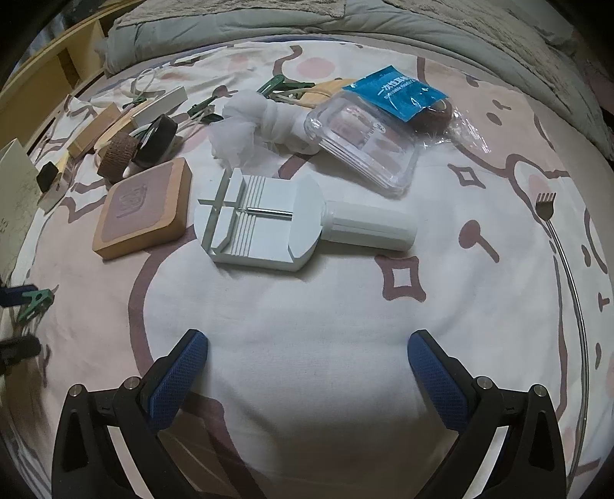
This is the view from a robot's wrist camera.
Q1. what depth is the blue packet at pixel x=397, y=94 at
I need it in inches. Round it. Spell it out.
A1. five inches

Q2. what depth is the spot at x=502, y=260 at
I need it in inches. Round it. Spell it out.
A2. four inches

Q3. what depth is the spot at x=149, y=311 at
I need it in inches. Round it. Spell it out.
A3. four inches

